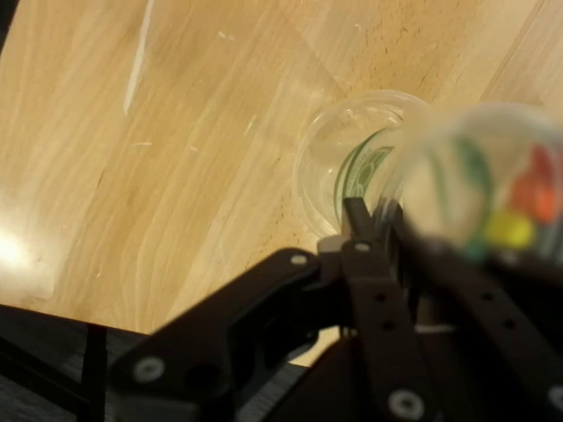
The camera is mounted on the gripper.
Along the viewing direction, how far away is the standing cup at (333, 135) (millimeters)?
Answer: About 334 mm from the camera.
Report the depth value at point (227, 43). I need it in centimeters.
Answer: It's 29.6 cm away.
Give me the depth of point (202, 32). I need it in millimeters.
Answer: Close to 289 mm.
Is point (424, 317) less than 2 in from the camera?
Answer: No.
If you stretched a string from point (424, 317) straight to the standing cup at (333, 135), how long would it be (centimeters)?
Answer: I get 22.8 cm.
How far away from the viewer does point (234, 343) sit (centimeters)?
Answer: About 9.4 cm.
